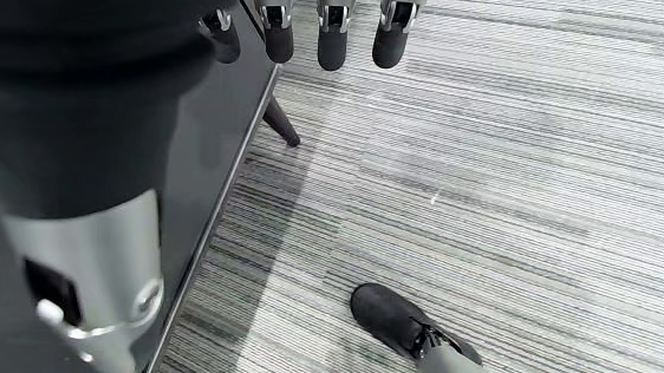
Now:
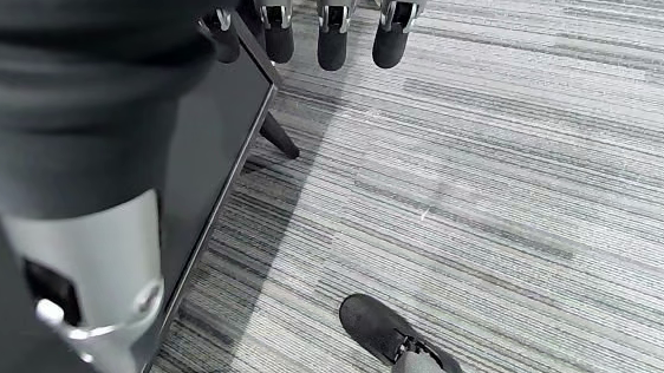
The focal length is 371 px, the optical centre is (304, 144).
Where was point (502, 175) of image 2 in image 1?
[513, 154]
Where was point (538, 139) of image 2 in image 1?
[547, 116]
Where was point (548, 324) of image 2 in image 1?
[567, 303]
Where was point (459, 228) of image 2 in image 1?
[470, 210]
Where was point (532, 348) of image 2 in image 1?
[552, 329]
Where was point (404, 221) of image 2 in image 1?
[413, 205]
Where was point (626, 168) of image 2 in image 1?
[638, 141]
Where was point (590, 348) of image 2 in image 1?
[610, 326]
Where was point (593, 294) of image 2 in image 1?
[611, 270]
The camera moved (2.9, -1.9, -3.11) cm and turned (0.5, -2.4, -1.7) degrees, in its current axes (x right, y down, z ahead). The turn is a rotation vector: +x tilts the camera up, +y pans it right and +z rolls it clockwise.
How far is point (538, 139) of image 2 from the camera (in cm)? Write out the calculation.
In image 1: (547, 116)
Lens distortion: small
Without the rotation = (547, 116) rotated by (-0.5, 2.4, 1.7) degrees = (570, 126)
Shift in x = 570 − 538 = 32 px
Pixels from centre = 570 − 304 = 266 px
Depth = (focal length × move right − pixels from centre × move ahead) / shift = (371 × 2.9 − 266 × (-3.11)) / 32 = (1075.9 − (-827.26)) / 32 = 1903.16 / 32 = 59.5 cm
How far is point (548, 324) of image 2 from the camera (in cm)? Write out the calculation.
In image 1: (567, 303)
Lens distortion: small
Without the rotation = (567, 303) rotated by (-0.5, 2.4, 1.7) degrees = (587, 320)
Shift in x = 587 − 548 = 39 px
Pixels from centre = 587 − 304 = 283 px
Depth = (focal length × move right − pixels from centre × move ahead) / shift = (371 × 2.9 − 283 × (-3.11)) / 39 = (1075.9 − (-880.13)) / 39 = 1956.03 / 39 = 50.2 cm
